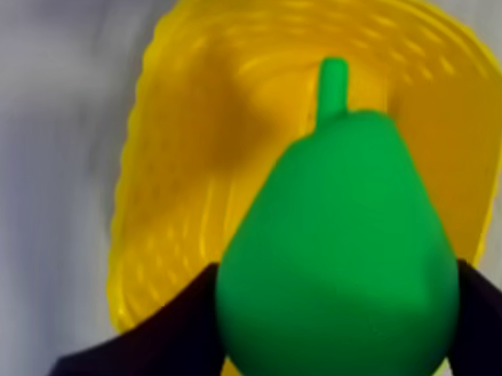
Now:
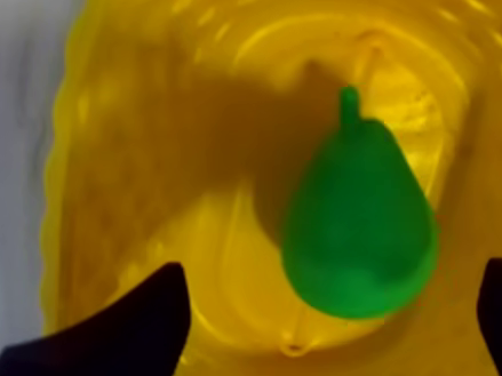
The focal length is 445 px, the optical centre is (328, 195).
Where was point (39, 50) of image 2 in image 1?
[99, 82]
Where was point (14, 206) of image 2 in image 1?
[76, 190]
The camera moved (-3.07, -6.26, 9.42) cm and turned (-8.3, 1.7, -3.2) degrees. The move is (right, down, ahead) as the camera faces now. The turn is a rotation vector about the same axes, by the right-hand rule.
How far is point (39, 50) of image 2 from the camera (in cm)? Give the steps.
Match in image 1: (99, 82)
Lens distortion: too large to triangulate
Depth ≈ 17.4 cm
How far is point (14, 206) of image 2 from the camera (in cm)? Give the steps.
Match in image 1: (76, 190)
Lens distortion: too large to triangulate
Depth ≈ 19.3 cm
